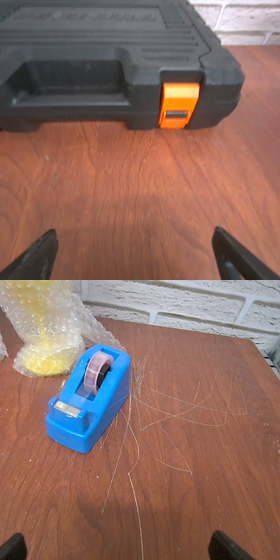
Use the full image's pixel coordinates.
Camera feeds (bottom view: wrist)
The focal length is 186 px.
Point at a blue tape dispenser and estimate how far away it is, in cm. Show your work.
Pixel: (89, 397)
Opposite edges: (58, 442), (122, 351)
Apparent size = sqrt((122 - 58)**2 + (442 - 351)**2) = 111 px
True size ~ 11.6 cm
Distance = focal length * true size / apparent size = 186 * 11.6 / 111 = 19.4 cm
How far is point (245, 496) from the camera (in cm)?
17.9
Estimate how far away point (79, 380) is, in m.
0.190
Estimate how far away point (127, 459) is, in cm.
18.8
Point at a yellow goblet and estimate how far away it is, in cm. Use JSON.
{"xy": [40, 361], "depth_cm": 23.3}
